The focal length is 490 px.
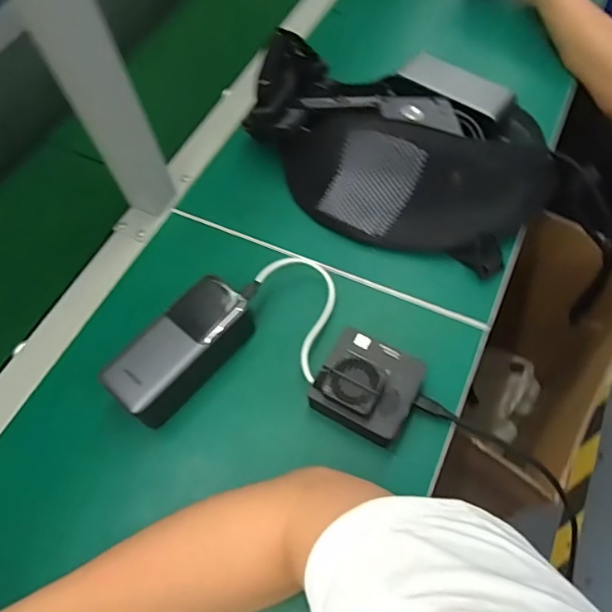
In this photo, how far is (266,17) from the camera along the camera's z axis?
728 mm

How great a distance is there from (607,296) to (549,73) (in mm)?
339

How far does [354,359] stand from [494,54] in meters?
0.494

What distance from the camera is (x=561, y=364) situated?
0.918 meters

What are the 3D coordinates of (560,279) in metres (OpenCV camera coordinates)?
(0.459, -0.049, 0.883)

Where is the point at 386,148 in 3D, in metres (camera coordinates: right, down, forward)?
(0.078, -0.153, 0.475)

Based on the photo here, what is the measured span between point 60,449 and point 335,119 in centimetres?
40.1

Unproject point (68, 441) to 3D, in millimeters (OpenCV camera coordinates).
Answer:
(-206, 117, 424)

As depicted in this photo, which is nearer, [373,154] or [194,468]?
[194,468]

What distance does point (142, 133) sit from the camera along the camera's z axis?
473 mm

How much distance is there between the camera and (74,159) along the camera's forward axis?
29.82 inches

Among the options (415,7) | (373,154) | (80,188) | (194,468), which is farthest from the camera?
(80,188)

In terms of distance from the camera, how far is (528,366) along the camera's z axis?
98.1 centimetres

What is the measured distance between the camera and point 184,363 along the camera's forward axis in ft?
1.303

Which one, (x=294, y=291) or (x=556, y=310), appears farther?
(x=556, y=310)

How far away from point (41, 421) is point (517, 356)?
0.885 metres

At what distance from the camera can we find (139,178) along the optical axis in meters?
0.503

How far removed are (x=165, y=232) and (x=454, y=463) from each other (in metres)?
0.491

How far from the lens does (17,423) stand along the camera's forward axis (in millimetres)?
431

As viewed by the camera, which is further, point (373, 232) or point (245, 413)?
point (373, 232)

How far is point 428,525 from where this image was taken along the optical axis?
25.4 centimetres

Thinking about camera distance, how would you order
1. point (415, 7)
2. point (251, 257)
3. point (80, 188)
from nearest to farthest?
point (251, 257) → point (415, 7) → point (80, 188)

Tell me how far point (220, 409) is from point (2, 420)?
19.2 cm
